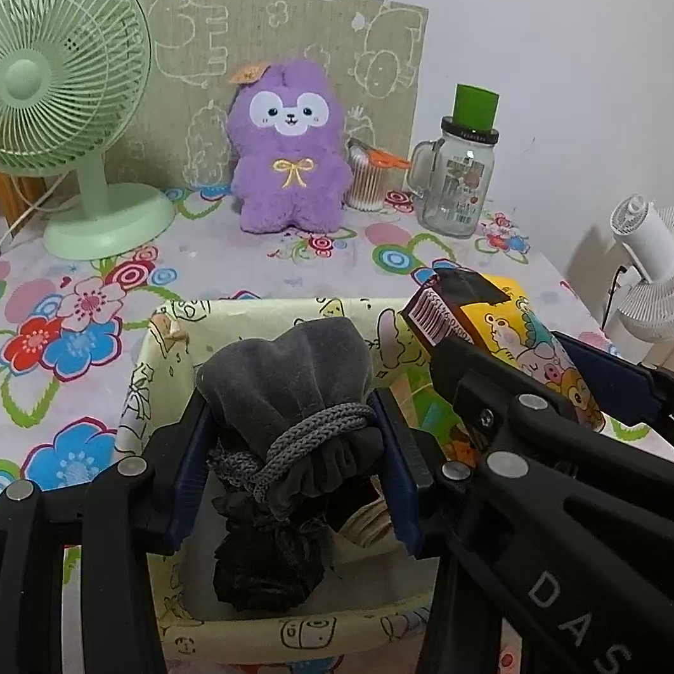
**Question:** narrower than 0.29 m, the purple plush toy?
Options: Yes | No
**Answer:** Yes

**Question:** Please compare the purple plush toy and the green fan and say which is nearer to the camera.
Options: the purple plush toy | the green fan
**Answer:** the green fan

